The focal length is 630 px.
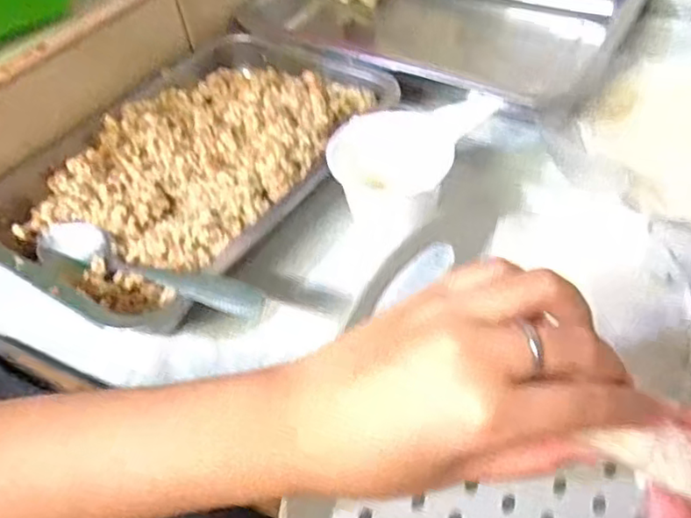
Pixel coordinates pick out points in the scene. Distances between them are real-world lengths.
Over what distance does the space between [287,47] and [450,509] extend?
1.366 feet

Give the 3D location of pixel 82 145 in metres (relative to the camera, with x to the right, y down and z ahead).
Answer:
(-0.210, -0.092, 0.523)

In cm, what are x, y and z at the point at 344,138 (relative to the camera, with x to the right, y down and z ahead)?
(0.0, -9.0, 46.5)

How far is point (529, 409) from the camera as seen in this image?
0.672 feet

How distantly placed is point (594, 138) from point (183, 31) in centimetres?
38.1

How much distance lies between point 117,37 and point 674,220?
457mm

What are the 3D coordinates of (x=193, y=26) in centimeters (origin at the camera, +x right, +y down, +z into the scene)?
(-14.1, -21.8, 59.5)

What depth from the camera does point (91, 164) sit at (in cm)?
49.3

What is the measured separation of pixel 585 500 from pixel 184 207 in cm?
32.6

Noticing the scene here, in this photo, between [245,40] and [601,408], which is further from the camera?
[245,40]

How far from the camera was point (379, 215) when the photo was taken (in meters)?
0.488

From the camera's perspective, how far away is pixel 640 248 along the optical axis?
415 millimetres

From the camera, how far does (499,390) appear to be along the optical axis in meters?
0.203

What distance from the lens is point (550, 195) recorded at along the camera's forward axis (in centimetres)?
45.0

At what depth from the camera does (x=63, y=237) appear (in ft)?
1.519

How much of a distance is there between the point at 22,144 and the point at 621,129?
474mm

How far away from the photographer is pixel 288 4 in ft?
2.116

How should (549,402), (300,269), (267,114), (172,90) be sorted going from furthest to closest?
(172,90), (267,114), (300,269), (549,402)

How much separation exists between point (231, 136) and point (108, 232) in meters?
0.116

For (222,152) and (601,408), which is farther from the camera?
(222,152)

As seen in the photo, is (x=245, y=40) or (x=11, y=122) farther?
(x=245, y=40)

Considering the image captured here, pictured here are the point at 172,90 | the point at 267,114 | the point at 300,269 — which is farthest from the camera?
the point at 172,90

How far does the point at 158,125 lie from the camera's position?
1.687ft
